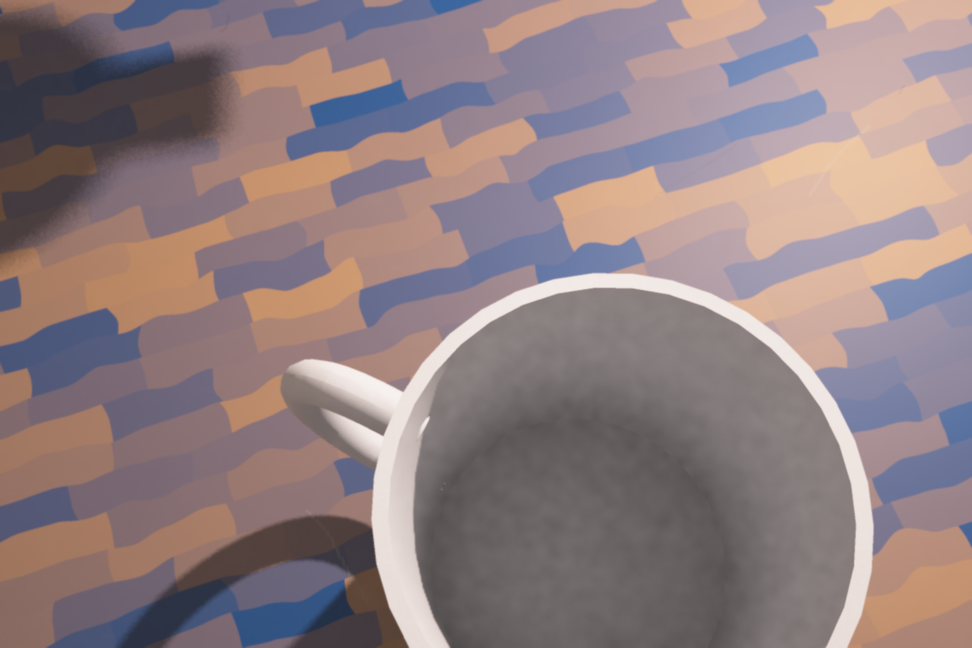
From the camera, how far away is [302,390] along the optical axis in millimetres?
195

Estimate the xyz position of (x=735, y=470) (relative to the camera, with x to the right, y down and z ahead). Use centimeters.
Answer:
(6.3, 3.7, 23.1)

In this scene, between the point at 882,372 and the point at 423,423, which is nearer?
the point at 423,423

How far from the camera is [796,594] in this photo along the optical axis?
189 mm

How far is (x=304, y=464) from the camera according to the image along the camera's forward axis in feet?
0.907

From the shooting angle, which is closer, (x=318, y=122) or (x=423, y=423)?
(x=423, y=423)

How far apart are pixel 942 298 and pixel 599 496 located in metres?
0.128

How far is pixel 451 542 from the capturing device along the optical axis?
264mm

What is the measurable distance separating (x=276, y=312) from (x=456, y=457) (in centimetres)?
8.5

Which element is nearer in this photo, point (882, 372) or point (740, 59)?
point (882, 372)

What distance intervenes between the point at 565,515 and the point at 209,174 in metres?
0.165

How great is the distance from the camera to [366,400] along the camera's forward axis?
0.187 m

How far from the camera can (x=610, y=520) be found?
265 millimetres

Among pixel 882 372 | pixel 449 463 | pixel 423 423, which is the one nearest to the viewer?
pixel 423 423

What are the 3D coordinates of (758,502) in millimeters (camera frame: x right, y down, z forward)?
(66, 43, 222)

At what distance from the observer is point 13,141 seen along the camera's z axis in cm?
31.8

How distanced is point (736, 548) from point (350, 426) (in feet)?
0.356

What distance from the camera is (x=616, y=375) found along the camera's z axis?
23.2cm

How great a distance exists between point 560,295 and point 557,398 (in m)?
0.077

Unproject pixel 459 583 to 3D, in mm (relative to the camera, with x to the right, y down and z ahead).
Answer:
(-8, 74, 259)

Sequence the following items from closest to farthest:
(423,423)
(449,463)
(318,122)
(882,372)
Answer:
1. (423,423)
2. (449,463)
3. (882,372)
4. (318,122)

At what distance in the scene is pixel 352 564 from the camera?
0.266 m

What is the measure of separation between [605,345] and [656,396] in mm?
33
